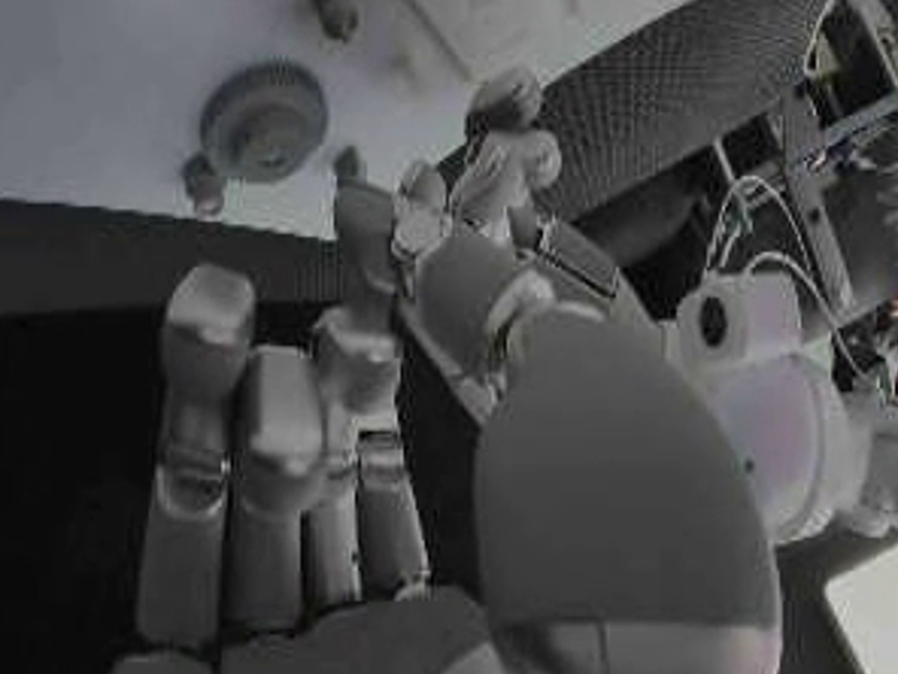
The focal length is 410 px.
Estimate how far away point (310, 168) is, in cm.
23.5
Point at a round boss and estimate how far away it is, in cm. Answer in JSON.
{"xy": [268, 119], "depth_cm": 15.8}
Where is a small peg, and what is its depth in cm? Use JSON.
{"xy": [335, 7], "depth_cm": 12.6}
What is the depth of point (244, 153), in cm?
16.2
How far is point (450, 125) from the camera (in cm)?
25.7
